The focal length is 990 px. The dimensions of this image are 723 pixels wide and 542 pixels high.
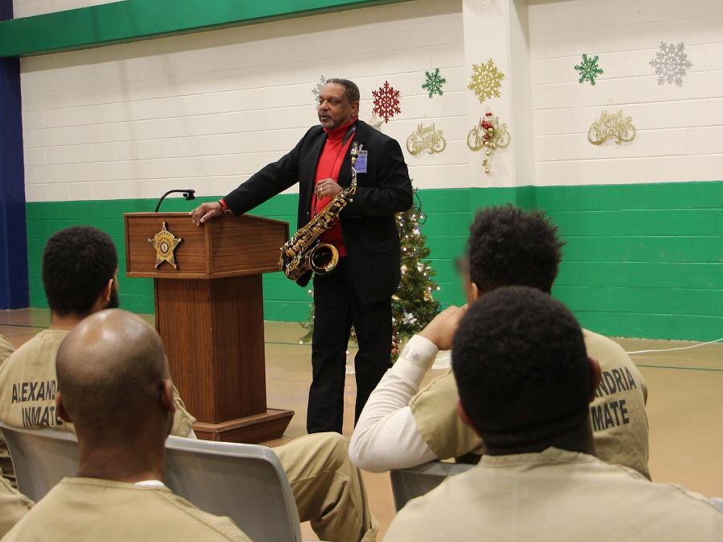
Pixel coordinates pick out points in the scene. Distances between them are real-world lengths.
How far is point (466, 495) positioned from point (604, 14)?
22.5 feet

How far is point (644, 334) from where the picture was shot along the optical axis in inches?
299

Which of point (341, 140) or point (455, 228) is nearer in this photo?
point (341, 140)

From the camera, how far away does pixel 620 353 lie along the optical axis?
2.18m

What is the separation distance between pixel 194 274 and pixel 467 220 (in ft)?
13.0

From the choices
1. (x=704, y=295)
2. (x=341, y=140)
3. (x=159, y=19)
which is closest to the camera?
(x=341, y=140)

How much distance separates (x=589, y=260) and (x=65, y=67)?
20.5 feet

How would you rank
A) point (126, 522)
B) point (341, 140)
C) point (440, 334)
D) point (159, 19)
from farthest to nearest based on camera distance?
point (159, 19) > point (341, 140) > point (440, 334) > point (126, 522)

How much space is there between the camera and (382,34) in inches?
343

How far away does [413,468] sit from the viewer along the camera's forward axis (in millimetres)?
2081

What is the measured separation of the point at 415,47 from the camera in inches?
334

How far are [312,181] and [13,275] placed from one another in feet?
24.4

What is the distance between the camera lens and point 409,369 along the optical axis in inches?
89.9

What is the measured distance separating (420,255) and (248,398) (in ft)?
7.11

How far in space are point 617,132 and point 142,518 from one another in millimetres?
6718

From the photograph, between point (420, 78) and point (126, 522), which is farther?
point (420, 78)

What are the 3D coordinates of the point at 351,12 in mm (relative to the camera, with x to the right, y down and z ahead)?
(-89, -2302, 8873)

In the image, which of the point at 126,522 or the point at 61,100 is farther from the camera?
the point at 61,100

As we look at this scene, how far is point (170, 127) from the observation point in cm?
1006

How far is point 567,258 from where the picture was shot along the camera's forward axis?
7.95 meters

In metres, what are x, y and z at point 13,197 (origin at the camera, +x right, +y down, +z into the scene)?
(-3.91, -0.83, 11.23)

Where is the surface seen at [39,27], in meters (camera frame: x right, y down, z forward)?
(-3.47, -2.63, 10.79)

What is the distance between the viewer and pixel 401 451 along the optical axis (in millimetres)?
2059
